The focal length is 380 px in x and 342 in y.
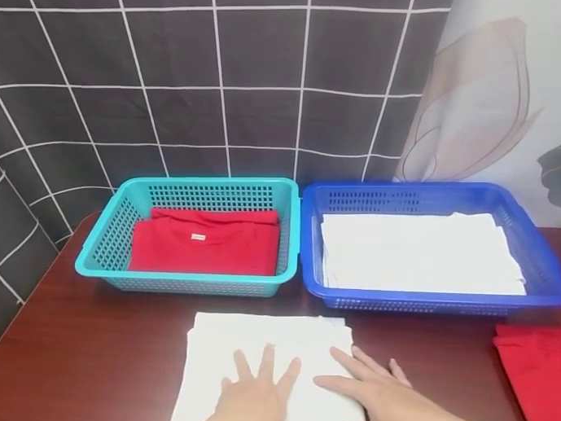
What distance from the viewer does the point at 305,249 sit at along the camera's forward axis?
23.77 inches

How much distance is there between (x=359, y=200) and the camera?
0.730 metres

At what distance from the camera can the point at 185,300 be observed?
0.628 m

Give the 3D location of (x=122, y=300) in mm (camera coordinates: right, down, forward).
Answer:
(-263, 167, 621)

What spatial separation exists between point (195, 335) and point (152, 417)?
12.5cm

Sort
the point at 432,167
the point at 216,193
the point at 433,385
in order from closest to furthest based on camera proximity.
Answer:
the point at 433,385 < the point at 432,167 < the point at 216,193

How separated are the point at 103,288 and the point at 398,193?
557 mm

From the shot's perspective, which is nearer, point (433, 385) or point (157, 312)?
point (433, 385)

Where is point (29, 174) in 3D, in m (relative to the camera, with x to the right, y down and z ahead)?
(-0.470, -0.075, 0.675)

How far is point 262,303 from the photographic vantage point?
633 mm

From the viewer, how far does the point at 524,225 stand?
635mm

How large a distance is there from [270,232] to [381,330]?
0.861ft

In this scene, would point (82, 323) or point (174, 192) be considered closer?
point (82, 323)

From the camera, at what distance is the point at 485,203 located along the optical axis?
0.688 meters

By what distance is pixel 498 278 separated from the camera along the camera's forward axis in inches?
23.25

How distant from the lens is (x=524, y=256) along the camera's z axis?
0.609m

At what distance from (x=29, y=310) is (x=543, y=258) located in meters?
0.795

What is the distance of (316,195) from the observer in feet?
2.347

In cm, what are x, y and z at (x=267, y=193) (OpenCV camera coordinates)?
(-2.5, -3.7, 74.1)

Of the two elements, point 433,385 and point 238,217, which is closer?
point 433,385

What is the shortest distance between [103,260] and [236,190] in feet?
0.917

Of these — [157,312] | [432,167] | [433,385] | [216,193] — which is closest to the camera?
[433,385]

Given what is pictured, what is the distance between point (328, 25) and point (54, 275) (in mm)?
646
